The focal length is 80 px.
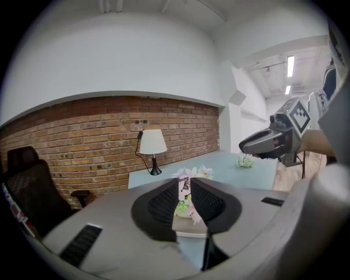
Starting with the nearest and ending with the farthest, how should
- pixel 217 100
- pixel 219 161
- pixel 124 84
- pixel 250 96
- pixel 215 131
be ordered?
pixel 124 84
pixel 219 161
pixel 217 100
pixel 215 131
pixel 250 96

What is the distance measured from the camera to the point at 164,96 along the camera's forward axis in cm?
68.1

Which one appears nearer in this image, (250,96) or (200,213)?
(200,213)

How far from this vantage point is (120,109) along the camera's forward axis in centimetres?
57.6

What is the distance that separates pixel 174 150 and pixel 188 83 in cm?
68.4

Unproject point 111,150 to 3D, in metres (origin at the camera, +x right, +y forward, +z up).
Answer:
(-0.546, 0.558, -0.096)

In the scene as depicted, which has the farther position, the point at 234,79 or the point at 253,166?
the point at 234,79

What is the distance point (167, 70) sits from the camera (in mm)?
615

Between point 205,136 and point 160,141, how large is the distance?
0.671 metres

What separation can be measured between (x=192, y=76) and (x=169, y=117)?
1.628ft

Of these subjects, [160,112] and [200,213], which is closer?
[200,213]

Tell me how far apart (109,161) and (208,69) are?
1470 millimetres

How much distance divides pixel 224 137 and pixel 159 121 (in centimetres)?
93.9

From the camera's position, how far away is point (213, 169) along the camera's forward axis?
2.065ft

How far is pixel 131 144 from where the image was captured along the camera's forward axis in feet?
2.099

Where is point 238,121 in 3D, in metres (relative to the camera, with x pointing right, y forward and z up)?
(0.937, 1.122, 0.271)

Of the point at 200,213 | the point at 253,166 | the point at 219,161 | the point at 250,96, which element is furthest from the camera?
the point at 250,96

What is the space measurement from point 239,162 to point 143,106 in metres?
0.972

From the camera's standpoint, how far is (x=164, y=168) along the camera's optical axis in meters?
0.729

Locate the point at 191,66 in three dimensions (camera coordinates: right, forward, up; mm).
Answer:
(138, 732, 792)

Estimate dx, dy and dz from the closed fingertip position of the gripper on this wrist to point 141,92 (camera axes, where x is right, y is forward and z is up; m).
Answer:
(-0.298, 0.446, 0.405)

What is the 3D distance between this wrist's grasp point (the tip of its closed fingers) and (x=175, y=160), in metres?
0.761

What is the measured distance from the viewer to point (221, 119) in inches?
44.59

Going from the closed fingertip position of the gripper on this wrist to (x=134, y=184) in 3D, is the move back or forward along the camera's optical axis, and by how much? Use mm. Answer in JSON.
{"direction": "forward", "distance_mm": 359}

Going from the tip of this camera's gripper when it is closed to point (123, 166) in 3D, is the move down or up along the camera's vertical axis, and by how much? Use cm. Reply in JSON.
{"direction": "down", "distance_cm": 18.3}

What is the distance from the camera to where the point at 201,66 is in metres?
0.796

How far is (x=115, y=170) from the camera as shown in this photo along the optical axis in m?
0.568
